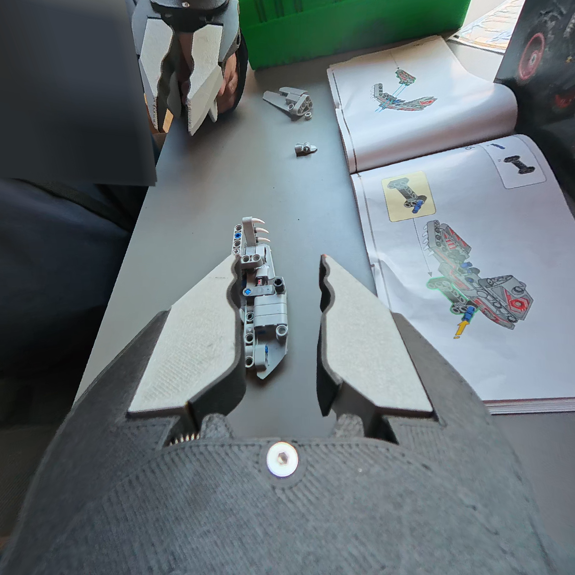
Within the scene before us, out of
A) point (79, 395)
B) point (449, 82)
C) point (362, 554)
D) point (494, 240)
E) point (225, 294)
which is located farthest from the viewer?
point (449, 82)

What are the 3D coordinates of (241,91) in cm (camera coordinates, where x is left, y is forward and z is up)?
(5.8, 31.7, 24.6)

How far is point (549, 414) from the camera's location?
132 mm

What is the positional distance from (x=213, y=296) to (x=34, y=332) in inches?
9.25

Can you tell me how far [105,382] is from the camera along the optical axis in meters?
0.067

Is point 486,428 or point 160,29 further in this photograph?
point 160,29

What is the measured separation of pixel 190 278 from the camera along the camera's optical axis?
229 mm

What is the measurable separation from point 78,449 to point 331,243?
0.187 metres

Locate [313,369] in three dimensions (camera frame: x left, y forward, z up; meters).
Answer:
(-0.016, 0.169, -0.053)

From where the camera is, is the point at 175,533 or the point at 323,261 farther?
the point at 323,261

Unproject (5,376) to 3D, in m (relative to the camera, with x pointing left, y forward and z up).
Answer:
(0.272, 0.244, -0.085)

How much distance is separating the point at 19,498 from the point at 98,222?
0.282 meters

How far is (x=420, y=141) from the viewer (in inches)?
8.37

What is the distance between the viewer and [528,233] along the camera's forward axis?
0.171 m

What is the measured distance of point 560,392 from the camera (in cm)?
13.4

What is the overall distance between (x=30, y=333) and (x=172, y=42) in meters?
0.285

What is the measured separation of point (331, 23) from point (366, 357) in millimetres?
403

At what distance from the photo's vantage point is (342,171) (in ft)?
0.790

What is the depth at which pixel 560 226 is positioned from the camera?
16.7 centimetres

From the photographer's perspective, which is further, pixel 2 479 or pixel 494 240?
pixel 2 479

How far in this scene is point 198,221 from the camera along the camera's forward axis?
0.853 feet

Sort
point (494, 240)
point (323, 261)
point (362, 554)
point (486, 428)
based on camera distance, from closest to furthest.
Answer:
1. point (362, 554)
2. point (486, 428)
3. point (323, 261)
4. point (494, 240)

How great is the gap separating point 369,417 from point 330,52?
16.99 inches
